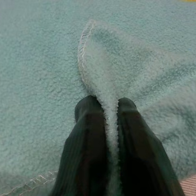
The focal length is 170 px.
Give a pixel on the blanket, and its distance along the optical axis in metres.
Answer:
(97, 69), 0.095 metres

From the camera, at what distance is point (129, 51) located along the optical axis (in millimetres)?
105

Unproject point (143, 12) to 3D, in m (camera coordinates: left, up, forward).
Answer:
(-0.034, 0.064, 0.125)

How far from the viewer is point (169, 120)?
0.086m

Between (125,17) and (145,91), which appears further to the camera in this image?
(125,17)

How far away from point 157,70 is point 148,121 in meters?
0.033

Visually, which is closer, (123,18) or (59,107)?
(59,107)

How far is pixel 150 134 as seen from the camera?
0.064 meters

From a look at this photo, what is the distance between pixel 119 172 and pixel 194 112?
46mm

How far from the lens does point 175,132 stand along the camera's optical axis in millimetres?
83

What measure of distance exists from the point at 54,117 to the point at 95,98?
2.7cm

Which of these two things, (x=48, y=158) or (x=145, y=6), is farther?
(x=145, y=6)

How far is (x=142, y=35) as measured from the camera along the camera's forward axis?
11.7 centimetres

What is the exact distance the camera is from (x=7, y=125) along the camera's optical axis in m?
0.090

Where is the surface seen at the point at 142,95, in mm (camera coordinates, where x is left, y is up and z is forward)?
(-25, 2, 98)

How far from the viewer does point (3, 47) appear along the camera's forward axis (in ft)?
0.336

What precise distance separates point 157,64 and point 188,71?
18 mm

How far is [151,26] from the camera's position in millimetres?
121
